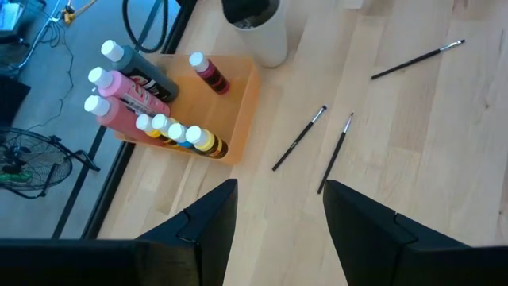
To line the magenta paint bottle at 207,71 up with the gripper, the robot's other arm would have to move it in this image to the right.
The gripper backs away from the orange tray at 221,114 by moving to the right.
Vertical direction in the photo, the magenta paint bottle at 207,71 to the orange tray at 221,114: down.
